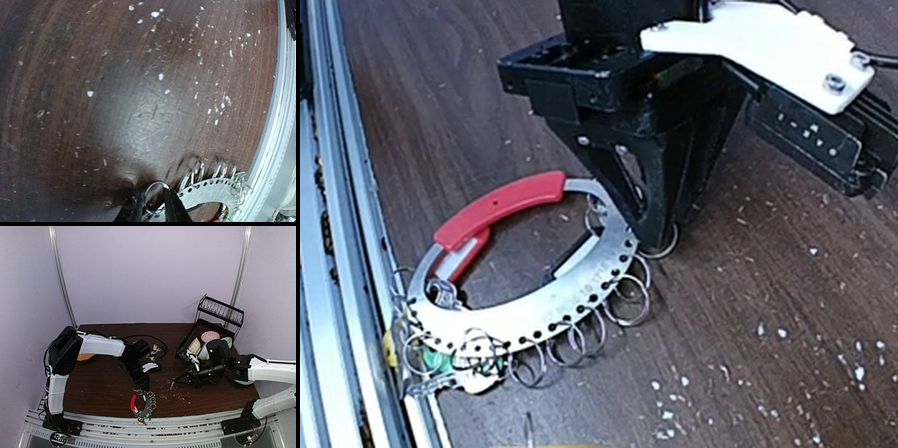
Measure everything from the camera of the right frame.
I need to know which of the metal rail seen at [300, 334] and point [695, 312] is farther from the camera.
metal rail seen at [300, 334]
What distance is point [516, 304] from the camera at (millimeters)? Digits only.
280
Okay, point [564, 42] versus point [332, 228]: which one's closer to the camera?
point [564, 42]
